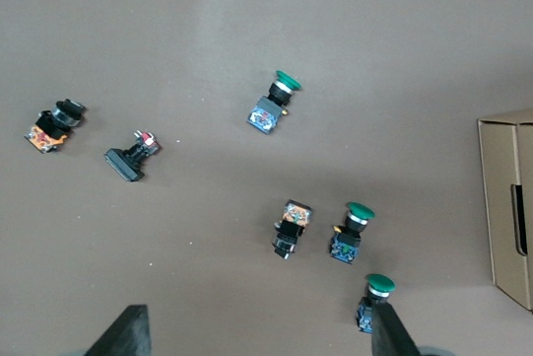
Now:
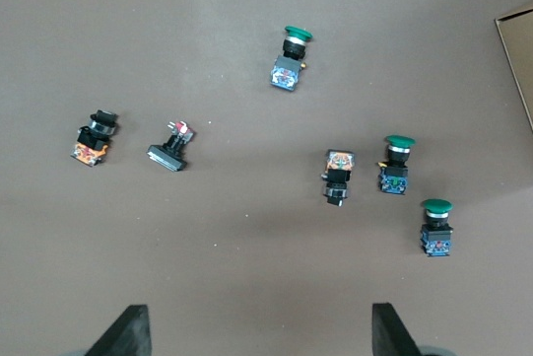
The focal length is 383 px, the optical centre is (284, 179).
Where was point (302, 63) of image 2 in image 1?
[284, 110]
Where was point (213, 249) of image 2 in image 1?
[147, 268]
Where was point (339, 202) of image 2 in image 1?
[285, 255]
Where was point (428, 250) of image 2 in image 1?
[361, 325]
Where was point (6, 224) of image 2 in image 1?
out of view
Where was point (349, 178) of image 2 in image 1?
[301, 233]
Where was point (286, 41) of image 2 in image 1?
[273, 85]
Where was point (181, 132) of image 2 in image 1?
[146, 144]
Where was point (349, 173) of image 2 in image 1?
[302, 228]
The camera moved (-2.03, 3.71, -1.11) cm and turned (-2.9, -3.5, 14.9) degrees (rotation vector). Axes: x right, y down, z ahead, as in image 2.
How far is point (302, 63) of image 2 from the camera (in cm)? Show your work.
Same point in image 1: (284, 110)
Lens distortion: small
Corrected for the turn = (284, 110) rotated by (2.9, 3.5, -14.9) degrees = (287, 89)
Disparity in y = 89 − 63 = 26 px
Pixels from centre = 89 − 179 = -90 px
Depth = (focal length × move down − pixels from centre × move ahead) / disparity = (383 × 3.71 − (-90) × (-1.11)) / 26 = (1420.93 − 99.9) / 26 = 1321.03 / 26 = 50.8 cm
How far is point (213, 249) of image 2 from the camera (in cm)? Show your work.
Same point in image 1: (147, 268)
Lens distortion: small
Corrected for the turn = (147, 268) rotated by (2.9, 3.5, -14.9) degrees = (198, 275)
Disparity in y = 275 − 249 = 26 px
Pixels from centre = 275 − 179 = 96 px
Depth = (focal length × move down − pixels from centre × move ahead) / disparity = (383 × 3.71 − 96 × (-1.11)) / 26 = (1420.93 − (-106.56)) / 26 = 1527.49 / 26 = 58.7 cm
